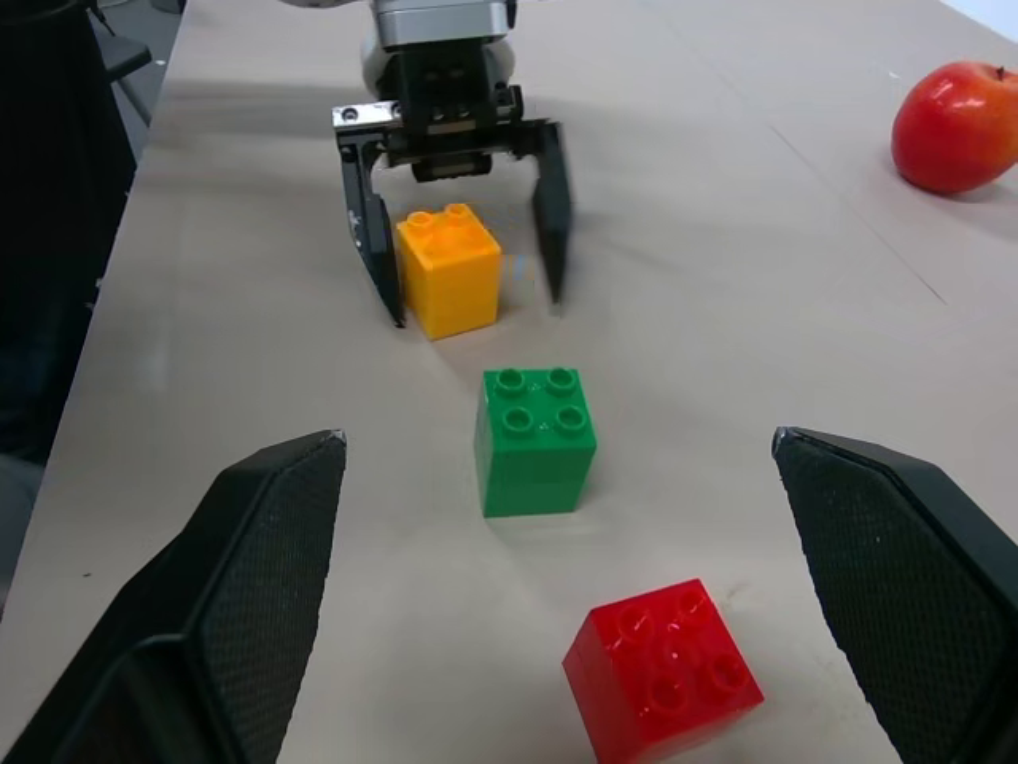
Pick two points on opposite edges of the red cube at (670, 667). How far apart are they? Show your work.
Actual span ≈ 4.2 cm
Edges: (576, 701), (735, 644)
Span in pixels = √((735 - 576)² + (701 - 644)²) = 169 px
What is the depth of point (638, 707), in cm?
13.2
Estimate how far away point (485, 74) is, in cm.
24.4
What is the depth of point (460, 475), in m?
0.209
